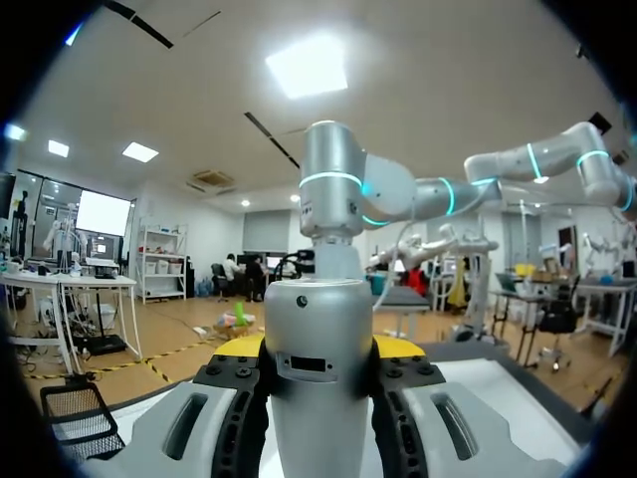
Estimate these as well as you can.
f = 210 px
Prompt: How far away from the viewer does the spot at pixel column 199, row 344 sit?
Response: 6.3 feet

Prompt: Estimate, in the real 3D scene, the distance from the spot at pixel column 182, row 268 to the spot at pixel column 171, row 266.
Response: 1.2 feet

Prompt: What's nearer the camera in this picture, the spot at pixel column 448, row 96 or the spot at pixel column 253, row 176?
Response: The spot at pixel column 448, row 96

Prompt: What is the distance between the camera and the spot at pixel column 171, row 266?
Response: 12.4 feet

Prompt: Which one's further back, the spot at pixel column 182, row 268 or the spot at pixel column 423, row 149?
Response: The spot at pixel column 182, row 268

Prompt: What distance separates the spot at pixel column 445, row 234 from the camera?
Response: 4.0 feet

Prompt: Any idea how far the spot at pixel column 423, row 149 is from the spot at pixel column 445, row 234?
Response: 6.6 feet

